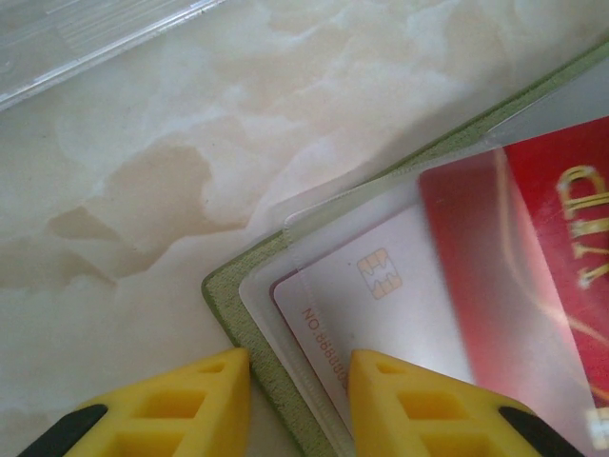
What's the spatial distance between the spot at 351,291 and the chip located at 381,276? In centimeters, please. Use a full sentence. The 3D distance between the spot at 351,291 and the chip located at 381,276 comes to 0.9 cm.
Estimate how far from the lens the chip located at 381,276 is. In centimeters, please. Use a full sentence. Measured from the camera, the chip located at 381,276 is 10.2 cm away.
what is distance of the spot at 461,168 to the camera
In centimeters, please. Use a full sentence. The depth of the spot at 461,168 is 10.2 cm.
Estimate, in the real 3D scene, the distance from the spot at 158,224 to the spot at 461,168. In centimeters, please. Use a full sentence. The Euclidean distance from the spot at 158,224 to the spot at 461,168 measures 8.1 cm.
